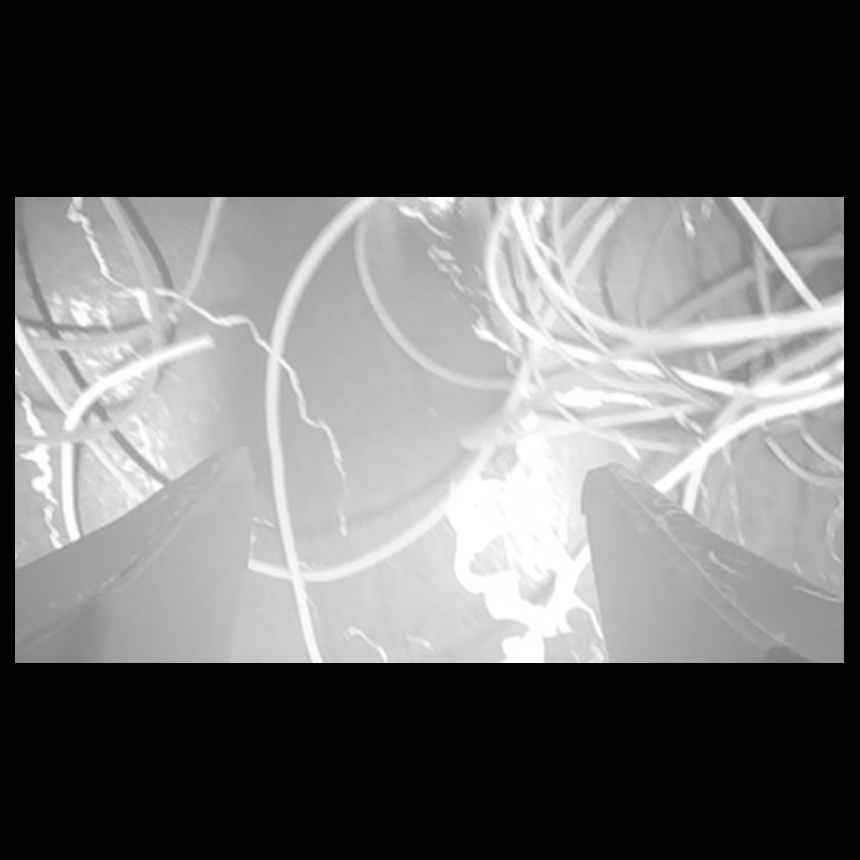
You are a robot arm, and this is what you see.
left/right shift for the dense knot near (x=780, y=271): 7.4 cm to the right
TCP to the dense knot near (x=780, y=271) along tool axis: 5.6 cm
